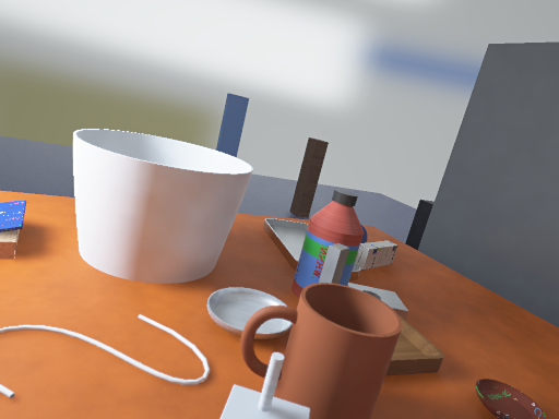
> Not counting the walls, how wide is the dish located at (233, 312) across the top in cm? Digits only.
8.8
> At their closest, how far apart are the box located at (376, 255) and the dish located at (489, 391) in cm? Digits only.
27.7
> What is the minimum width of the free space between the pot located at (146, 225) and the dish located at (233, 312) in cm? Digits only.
4.8
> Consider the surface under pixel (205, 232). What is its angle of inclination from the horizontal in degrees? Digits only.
81
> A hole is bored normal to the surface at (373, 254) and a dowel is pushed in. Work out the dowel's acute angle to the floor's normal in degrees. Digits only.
89
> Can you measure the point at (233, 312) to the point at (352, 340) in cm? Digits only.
18.5
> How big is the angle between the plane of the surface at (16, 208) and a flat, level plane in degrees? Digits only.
13
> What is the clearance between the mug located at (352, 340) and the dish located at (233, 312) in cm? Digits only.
4.0
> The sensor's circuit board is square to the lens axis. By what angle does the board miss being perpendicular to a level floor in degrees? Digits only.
14
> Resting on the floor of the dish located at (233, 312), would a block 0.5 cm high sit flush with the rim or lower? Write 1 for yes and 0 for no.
1
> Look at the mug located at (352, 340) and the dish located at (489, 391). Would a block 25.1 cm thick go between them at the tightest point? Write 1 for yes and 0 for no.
0
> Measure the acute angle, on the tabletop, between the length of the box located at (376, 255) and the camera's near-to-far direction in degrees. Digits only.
43
